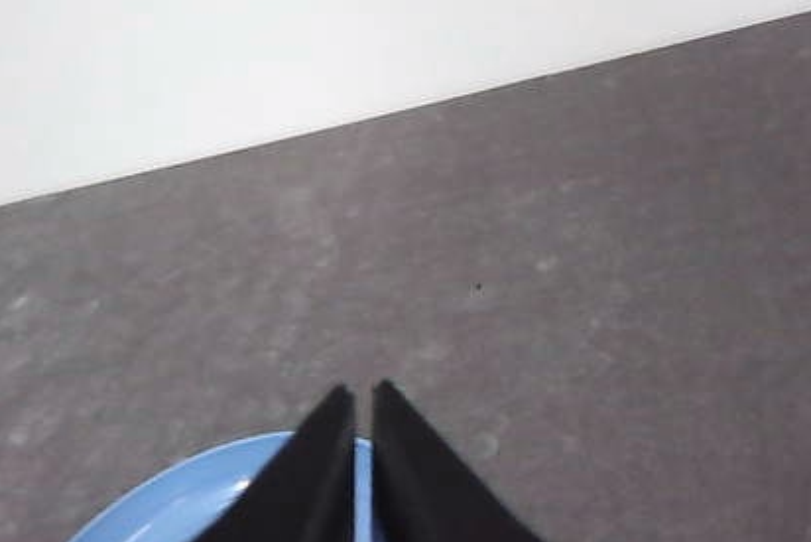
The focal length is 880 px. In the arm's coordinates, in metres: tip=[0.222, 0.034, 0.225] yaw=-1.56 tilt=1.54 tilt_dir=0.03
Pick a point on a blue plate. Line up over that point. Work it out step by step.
Blue plate: pixel (160, 517)
Going straight down, the gripper lands: below the image
Offset right in the image: about -0.164 m
Offset up in the image: about 0.220 m
Image right, in the arm's axes = (cos(yaw), sin(yaw)) = (cos(-1.56), sin(-1.56)) = (0.011, -1.000)
Image up, in the arm's axes = (-sin(yaw), cos(yaw)) = (1.000, 0.011)
Move = offset right * image right + offset up * image up = -0.164 * (0.011, -1.000) + 0.220 * (1.000, 0.011) = (0.218, 0.166) m
New position = tip + move = (0.222, 0.034) + (0.218, 0.166) = (0.440, 0.200) m
Length of the move = sqrt(0.218^2 + 0.166^2) = 0.274 m
Lined up before the move (within 0.02 m)? 0.274 >= 0.02, so no
